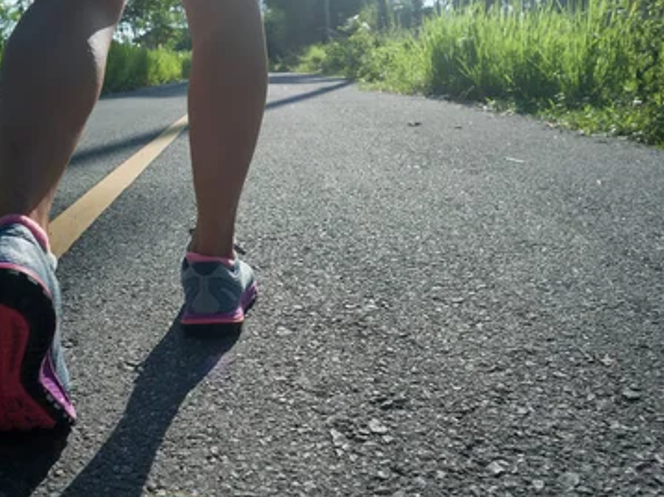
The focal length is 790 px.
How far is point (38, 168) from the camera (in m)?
0.744
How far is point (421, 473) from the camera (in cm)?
65.7
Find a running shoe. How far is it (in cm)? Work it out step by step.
Location: (10, 334)
Endpoints: (8, 216), (10, 429)
Size in the image = sqrt((10 - 8)^2 + (429 - 216)^2) = 213 px
True size: about 17.0 cm
Depth = focal length * true size / size in the image = 790 * 17.0 / 213 = 63.1 cm
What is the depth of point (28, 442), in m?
0.712
